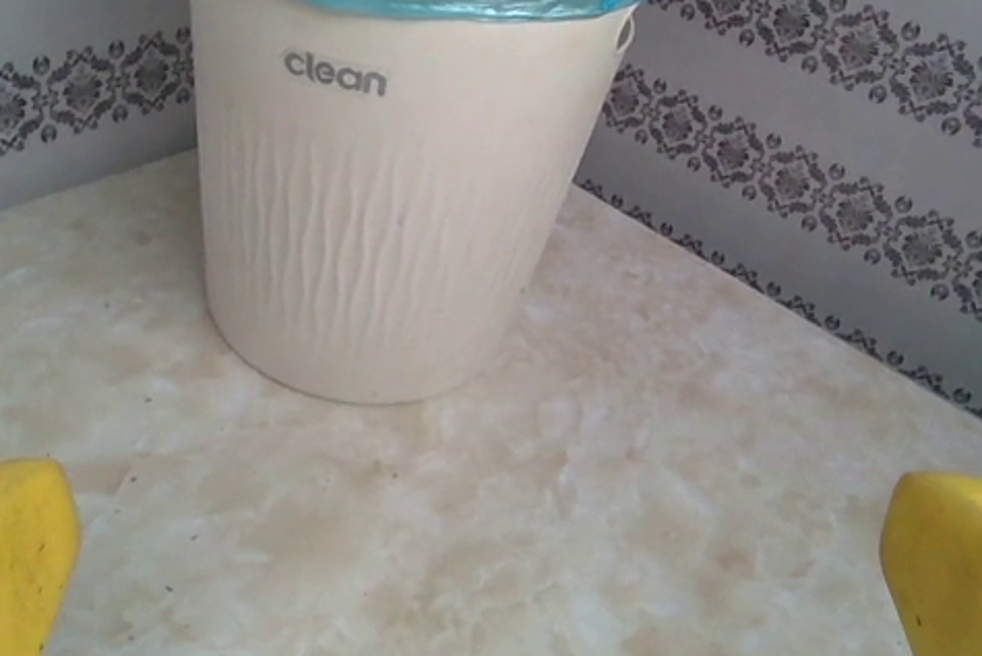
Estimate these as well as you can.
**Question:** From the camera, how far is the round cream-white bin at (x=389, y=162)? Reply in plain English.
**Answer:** 402 mm, roughly.

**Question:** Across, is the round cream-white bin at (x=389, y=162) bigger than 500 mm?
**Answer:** no

